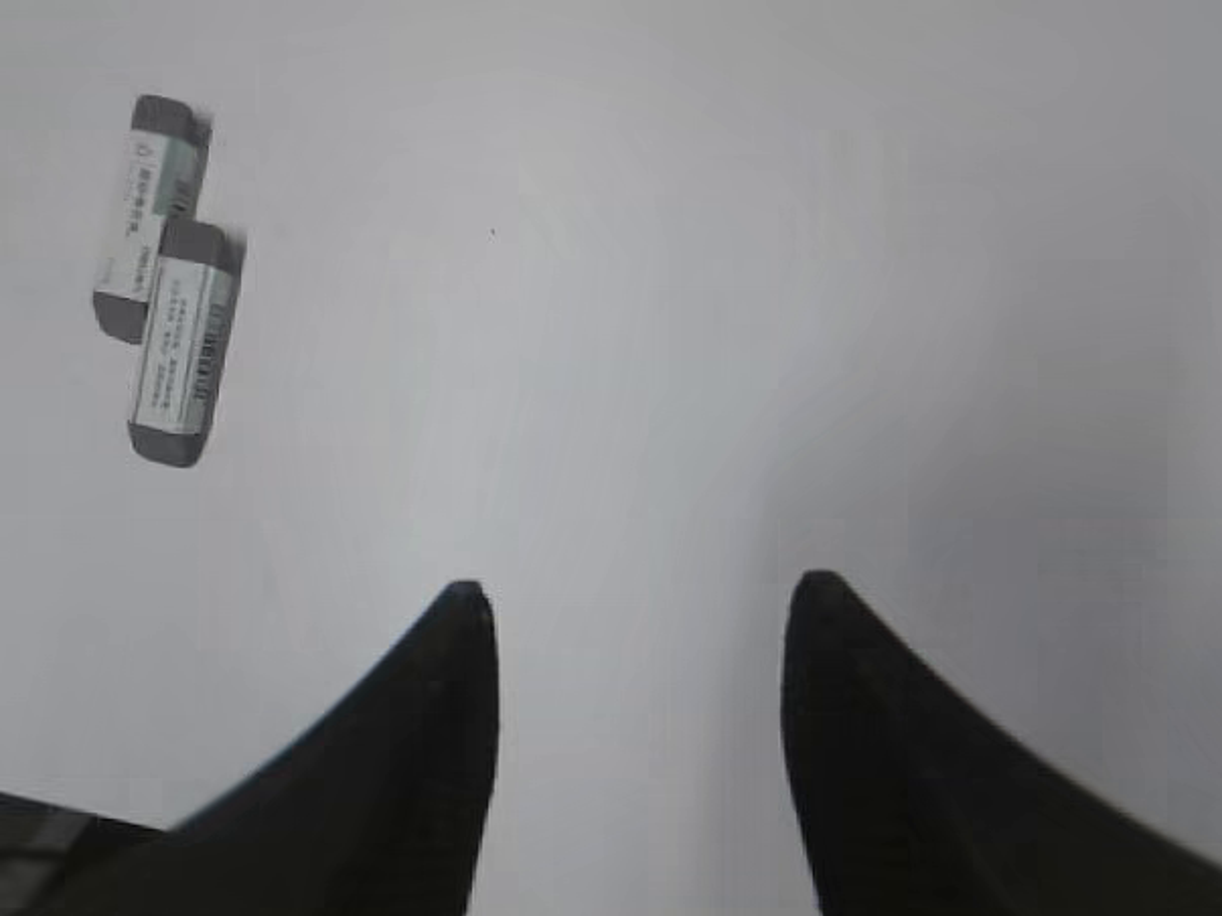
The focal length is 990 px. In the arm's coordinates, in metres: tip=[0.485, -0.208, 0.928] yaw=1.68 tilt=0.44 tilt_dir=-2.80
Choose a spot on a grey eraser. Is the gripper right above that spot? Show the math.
Grey eraser: pixel (159, 177)
Where the gripper would land: (690, 544)
Error right in the picture ≈ -0.142 m
Error up in the picture ≈ 0.099 m
Picture right, in the arm's axes = (cos(yaw), sin(yaw)) = (cos(1.68), sin(1.68)) = (-0.109, 0.994)
Picture up, in the arm's axes = (-sin(yaw), cos(yaw)) = (-0.994, -0.109)
Move = error right · picture right + error up · picture up = -0.142 · (-0.109, 0.994) + 0.099 · (-0.994, -0.109) = (-0.083, -0.152) m
Target = tip + move = (0.485, -0.208) + (-0.083, -0.152) = (0.402, -0.360) m
Distance to move = √((-0.083)² + (-0.152)²) = 0.173 m
Lined up (within 0.02 m)? 0.173 ≥ 0.02, so no
